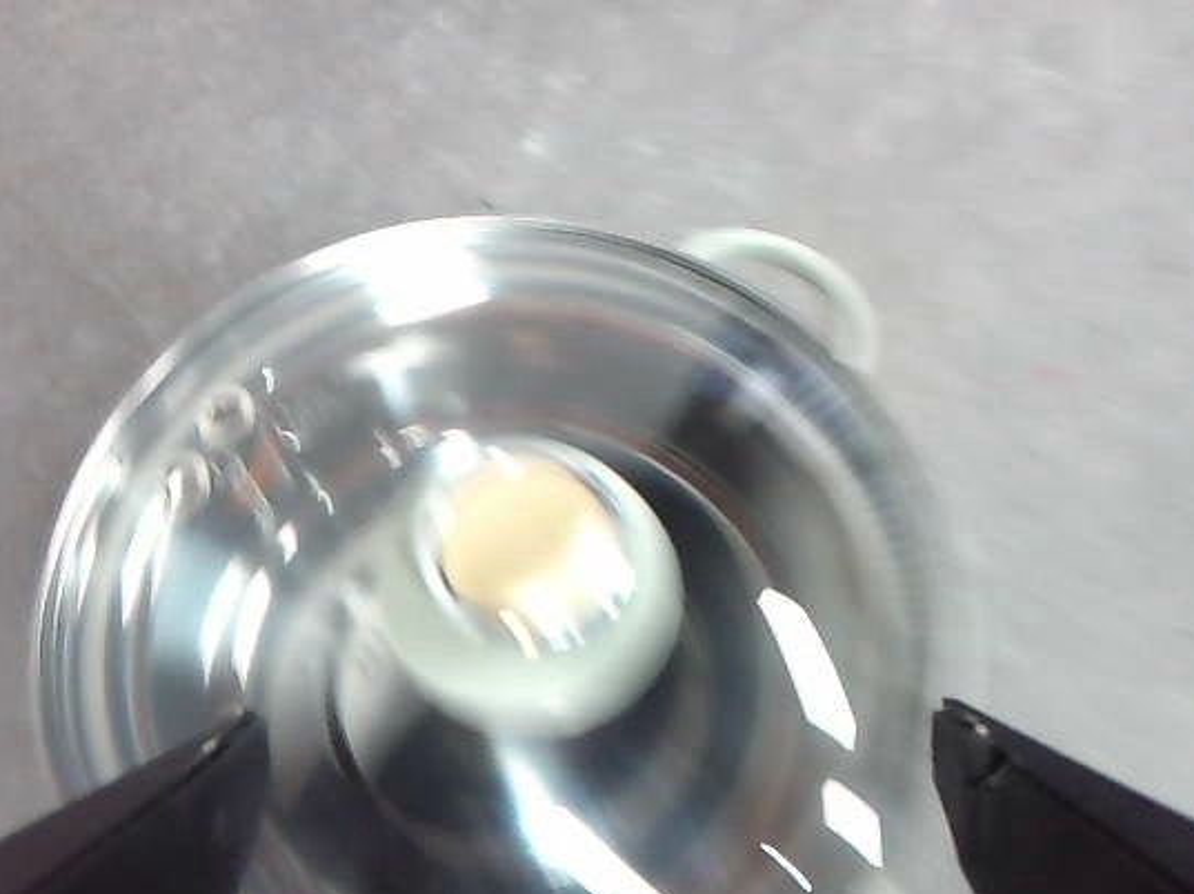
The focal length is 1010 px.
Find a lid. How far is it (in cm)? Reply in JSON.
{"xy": [536, 532], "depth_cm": 22.1}
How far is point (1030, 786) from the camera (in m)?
0.11
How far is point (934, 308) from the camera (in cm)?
46.8
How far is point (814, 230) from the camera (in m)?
0.48
